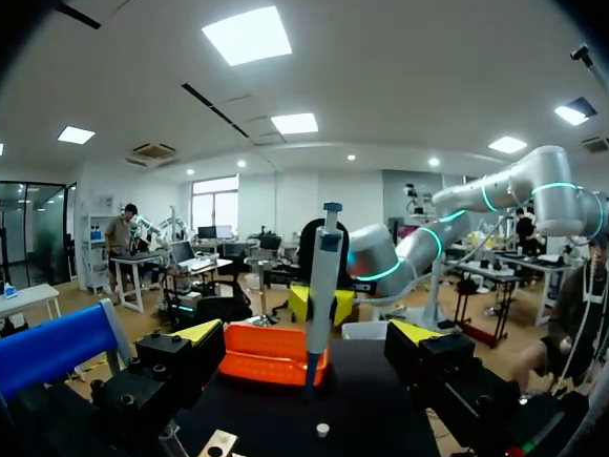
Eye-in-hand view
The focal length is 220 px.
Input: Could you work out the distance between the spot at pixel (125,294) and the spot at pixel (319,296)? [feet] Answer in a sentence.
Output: In the real scene, the spot at pixel (125,294) and the spot at pixel (319,296) are separated by 12.4 feet, point to point.
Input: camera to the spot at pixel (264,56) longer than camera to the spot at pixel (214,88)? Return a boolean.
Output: false
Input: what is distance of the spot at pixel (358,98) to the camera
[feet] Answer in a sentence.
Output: The estimated depth of the spot at pixel (358,98) from the camera is 7.5 feet.
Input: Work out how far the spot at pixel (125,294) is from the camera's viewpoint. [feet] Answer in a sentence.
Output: The z-distance from the camera to the spot at pixel (125,294) is 8.3 feet.
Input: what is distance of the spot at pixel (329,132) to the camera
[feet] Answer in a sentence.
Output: In camera coordinates, the spot at pixel (329,132) has a depth of 11.3 feet.
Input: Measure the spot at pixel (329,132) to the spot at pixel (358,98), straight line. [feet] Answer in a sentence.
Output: The 3D distance between the spot at pixel (329,132) and the spot at pixel (358,98) comes to 3.8 feet.
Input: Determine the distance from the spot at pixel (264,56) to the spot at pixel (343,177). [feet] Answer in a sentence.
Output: The spot at pixel (343,177) lies at a distance from the spot at pixel (264,56) of about 13.3 feet.
